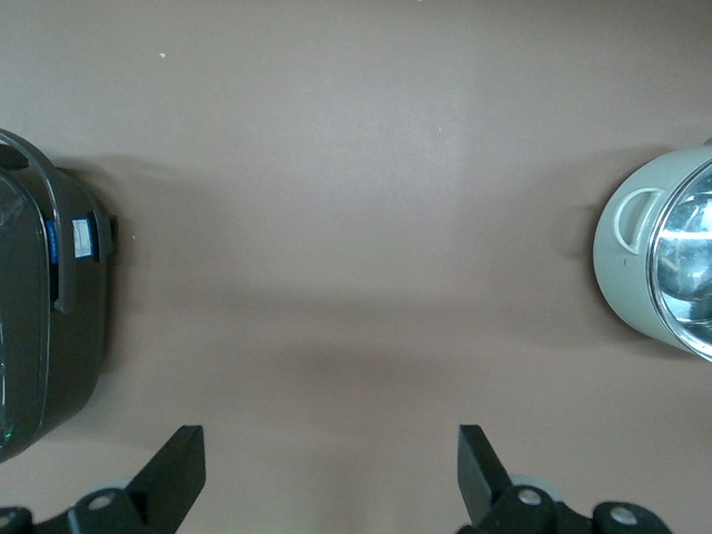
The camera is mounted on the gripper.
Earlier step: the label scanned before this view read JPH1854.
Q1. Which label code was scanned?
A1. JPH1854

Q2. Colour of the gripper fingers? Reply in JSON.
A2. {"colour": "black"}

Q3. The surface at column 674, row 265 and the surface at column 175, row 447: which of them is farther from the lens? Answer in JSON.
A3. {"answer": "surface at column 674, row 265"}

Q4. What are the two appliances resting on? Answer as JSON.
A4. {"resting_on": "a plain beige-grey surface"}

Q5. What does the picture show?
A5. A dark appliance with a handle at the left and a pale mint one with a clear, shiny lid at the right sit on a plain surface, with black gripper fingers at the bottom.

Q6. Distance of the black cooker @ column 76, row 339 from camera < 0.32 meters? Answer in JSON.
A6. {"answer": false}

